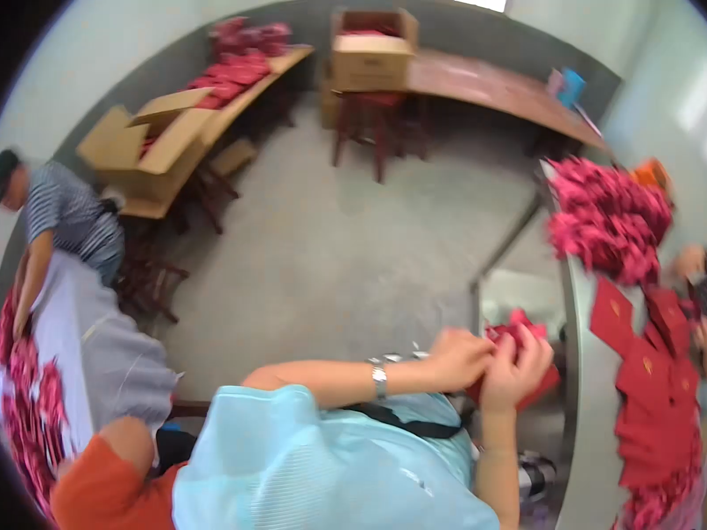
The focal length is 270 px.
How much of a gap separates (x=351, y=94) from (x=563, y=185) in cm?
143.6

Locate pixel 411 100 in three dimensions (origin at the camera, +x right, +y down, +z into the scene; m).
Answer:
(0.338, -1.049, 1.460)

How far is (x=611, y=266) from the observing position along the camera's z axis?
37.9cm

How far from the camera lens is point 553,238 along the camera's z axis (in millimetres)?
497

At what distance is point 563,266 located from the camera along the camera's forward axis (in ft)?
1.489

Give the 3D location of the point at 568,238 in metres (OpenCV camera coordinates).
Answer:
(0.457, -0.065, 0.445)

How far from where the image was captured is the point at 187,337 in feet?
4.167

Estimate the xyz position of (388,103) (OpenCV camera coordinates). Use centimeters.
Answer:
(18.9, -101.4, 146.5)

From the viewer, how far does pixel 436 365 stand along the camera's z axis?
0.316m

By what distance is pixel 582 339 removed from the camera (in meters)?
0.355

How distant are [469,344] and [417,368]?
3.08 inches

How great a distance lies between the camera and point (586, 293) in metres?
0.397

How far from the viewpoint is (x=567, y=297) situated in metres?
0.423

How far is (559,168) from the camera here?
518 mm
